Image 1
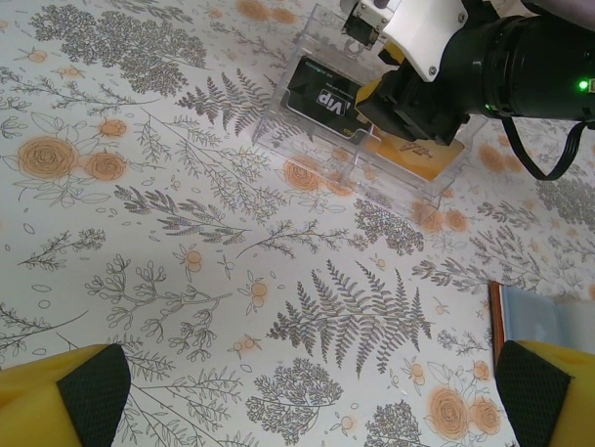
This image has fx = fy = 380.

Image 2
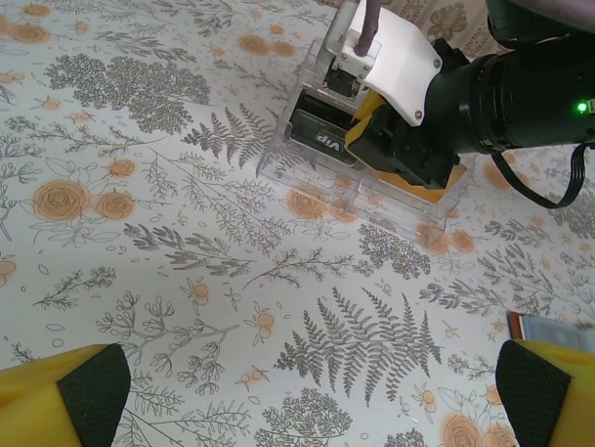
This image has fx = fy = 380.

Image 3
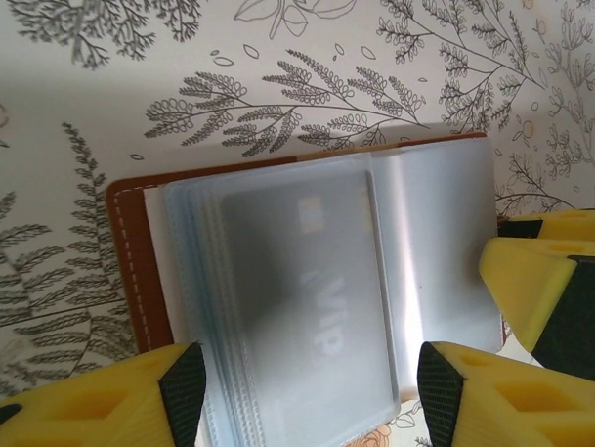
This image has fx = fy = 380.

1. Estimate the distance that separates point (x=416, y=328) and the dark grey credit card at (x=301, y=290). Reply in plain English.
Around 5.4 centimetres, point to point.
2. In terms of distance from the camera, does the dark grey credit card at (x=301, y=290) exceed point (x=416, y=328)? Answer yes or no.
No.
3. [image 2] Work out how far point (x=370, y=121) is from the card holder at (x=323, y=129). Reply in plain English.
Somewhere around 10.2 centimetres.
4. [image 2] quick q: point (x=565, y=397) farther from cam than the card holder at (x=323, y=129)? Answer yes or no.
No.
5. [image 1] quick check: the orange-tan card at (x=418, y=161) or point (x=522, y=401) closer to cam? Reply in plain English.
Point (x=522, y=401).
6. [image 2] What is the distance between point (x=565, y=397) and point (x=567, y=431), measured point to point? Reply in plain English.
Roughly 0.6 centimetres in a straight line.
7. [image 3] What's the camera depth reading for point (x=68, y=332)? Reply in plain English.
Point (x=68, y=332) sits about 10.1 centimetres away.
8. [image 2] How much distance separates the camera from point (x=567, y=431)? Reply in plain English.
Roughly 7.0 centimetres from the viewpoint.
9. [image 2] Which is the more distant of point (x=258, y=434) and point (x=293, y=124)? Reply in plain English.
I think point (x=293, y=124).
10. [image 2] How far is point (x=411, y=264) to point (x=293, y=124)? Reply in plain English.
It's about 18.6 centimetres.
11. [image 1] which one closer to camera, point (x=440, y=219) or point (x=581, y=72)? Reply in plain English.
Point (x=581, y=72) is closer to the camera.
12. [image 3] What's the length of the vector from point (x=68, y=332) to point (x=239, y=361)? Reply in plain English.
approx 4.6 centimetres
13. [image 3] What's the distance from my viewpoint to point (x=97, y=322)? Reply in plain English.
It's roughly 10.4 centimetres from the lens.
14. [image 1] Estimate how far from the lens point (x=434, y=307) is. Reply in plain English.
About 36.5 centimetres from the camera.
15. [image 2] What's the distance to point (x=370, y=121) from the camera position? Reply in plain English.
About 27.8 centimetres from the camera.
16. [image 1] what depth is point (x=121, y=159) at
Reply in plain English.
I'd say 31.7 centimetres.
